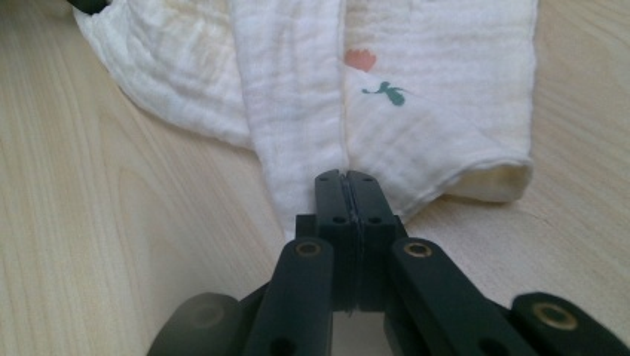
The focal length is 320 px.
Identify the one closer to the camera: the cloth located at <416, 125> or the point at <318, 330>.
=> The point at <318, 330>.
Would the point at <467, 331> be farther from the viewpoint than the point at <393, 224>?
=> No.
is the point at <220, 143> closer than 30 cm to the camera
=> Yes.
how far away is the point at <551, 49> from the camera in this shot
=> 12.4 cm.
